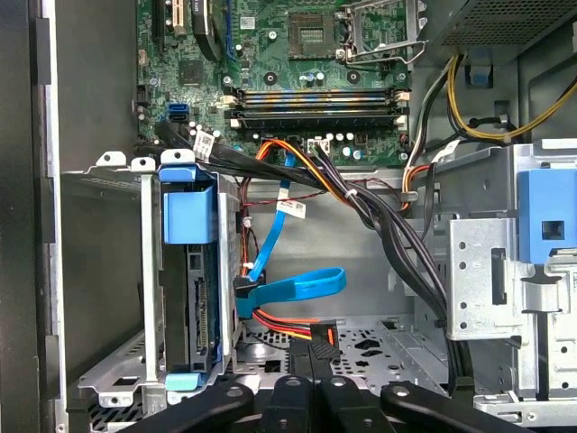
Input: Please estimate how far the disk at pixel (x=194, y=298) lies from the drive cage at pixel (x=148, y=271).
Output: about 28 millimeters
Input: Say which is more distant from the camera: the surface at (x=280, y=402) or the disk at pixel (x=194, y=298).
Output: the disk at pixel (x=194, y=298)
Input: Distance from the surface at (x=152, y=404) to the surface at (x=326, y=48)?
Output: about 303 millimeters
